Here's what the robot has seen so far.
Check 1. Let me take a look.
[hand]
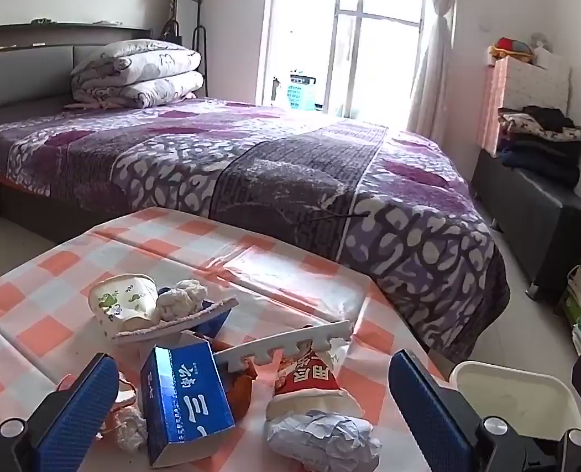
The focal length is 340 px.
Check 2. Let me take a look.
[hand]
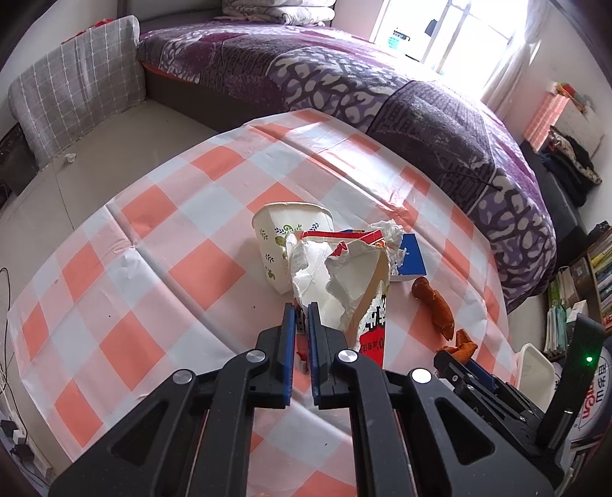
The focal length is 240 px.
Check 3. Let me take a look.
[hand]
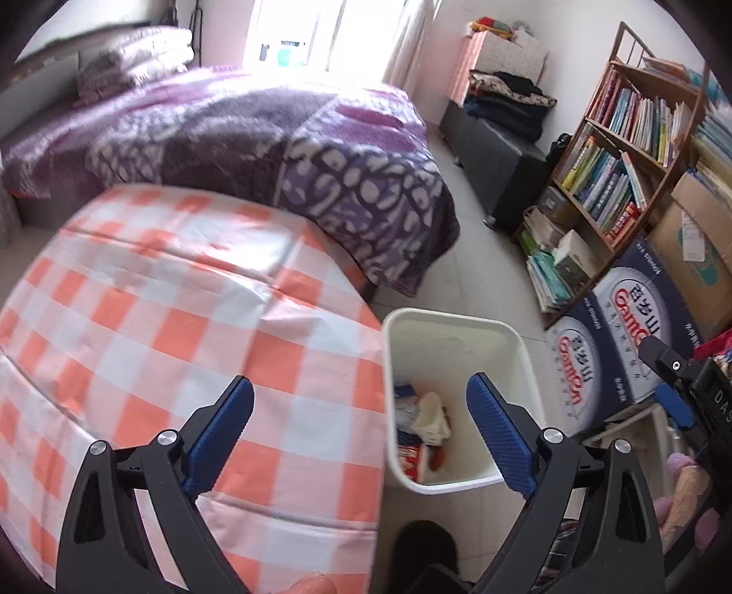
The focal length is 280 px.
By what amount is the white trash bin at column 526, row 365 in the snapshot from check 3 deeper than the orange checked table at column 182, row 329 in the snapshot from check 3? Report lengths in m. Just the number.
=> 0.086
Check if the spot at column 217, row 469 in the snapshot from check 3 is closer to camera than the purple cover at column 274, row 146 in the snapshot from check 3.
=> Yes
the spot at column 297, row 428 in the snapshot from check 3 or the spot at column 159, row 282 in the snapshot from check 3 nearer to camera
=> spot at column 297, row 428 in the snapshot from check 3
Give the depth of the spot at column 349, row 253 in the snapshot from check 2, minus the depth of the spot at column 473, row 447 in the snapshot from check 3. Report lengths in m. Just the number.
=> -0.297
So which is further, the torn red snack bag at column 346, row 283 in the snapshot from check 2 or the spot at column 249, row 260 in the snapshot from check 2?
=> spot at column 249, row 260 in the snapshot from check 2
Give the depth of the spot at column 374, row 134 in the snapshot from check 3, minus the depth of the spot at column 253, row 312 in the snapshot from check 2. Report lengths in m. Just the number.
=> 0.314
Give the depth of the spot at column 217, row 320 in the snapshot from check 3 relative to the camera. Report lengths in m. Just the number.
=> 0.280
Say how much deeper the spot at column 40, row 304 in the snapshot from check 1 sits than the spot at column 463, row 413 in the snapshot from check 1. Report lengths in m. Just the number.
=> 0.273
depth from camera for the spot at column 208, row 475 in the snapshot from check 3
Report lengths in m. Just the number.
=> 0.065
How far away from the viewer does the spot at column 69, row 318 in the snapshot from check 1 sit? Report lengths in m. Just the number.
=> 0.342
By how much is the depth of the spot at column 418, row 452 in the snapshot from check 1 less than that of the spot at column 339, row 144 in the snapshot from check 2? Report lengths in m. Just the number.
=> 0.098
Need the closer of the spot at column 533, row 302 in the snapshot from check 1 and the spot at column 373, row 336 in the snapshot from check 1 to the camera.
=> spot at column 373, row 336 in the snapshot from check 1
